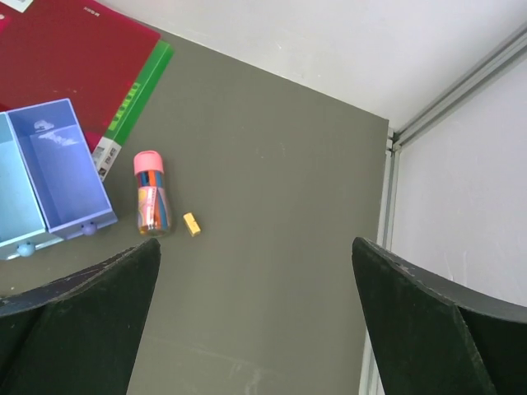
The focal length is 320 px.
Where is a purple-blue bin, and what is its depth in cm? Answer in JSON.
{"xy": [76, 207], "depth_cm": 45.6}
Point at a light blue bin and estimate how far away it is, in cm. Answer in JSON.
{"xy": [22, 238], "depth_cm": 37.0}
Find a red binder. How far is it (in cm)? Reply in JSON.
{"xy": [76, 49], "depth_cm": 52.9}
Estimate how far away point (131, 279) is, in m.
0.12
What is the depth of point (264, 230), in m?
0.53
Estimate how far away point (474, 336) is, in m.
0.07
